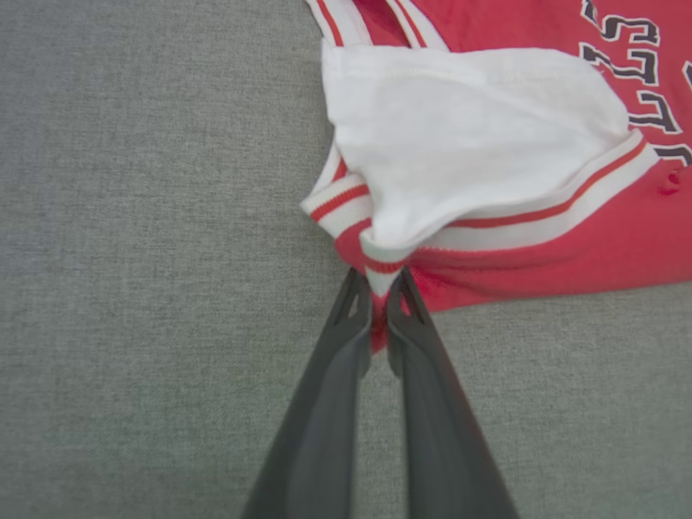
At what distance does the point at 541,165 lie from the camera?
137 millimetres

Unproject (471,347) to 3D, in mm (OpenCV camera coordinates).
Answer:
(52, 36, 143)

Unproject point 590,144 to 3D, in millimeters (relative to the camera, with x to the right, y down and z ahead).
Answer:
(108, -51, 146)

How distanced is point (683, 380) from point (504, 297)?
98mm

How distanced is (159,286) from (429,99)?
0.13 meters

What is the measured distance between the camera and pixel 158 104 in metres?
0.15

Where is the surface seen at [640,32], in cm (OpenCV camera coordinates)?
(17.8, -13.8, 19.1)

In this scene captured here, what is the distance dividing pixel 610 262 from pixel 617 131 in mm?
61

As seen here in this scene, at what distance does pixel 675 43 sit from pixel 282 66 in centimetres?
23.9

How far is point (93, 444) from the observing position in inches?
4.98

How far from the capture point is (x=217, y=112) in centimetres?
15.3

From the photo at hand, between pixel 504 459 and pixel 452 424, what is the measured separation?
4.15 inches

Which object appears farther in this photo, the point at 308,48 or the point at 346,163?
the point at 308,48

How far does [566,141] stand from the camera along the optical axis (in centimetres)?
14.4

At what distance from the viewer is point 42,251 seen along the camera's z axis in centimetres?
13.5

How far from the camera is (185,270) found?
13.9cm

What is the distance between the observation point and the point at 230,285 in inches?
5.47

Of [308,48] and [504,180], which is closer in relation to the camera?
[504,180]

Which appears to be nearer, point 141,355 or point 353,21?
point 141,355

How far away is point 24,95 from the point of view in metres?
0.15

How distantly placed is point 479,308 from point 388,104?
9.4 centimetres
